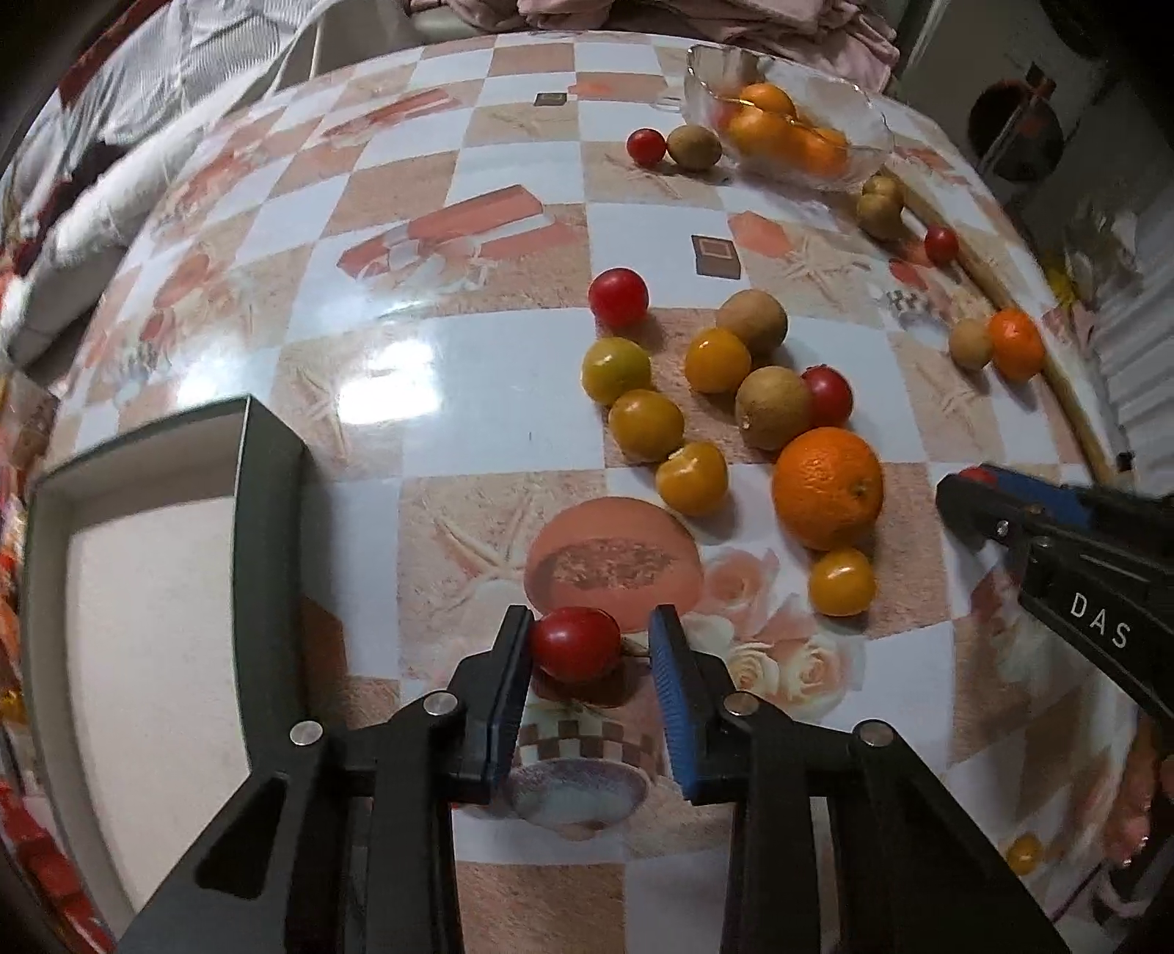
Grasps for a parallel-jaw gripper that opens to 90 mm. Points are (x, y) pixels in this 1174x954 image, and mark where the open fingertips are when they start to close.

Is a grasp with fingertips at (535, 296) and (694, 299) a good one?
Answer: Yes

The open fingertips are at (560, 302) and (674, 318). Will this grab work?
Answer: Yes

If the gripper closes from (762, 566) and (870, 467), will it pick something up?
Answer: Yes

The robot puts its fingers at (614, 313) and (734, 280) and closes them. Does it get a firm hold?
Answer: No

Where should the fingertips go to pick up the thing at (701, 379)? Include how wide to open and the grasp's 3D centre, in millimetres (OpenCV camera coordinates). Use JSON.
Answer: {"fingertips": [[776, 356], [784, 614]], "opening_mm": 89, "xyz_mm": [62, -9, 135]}

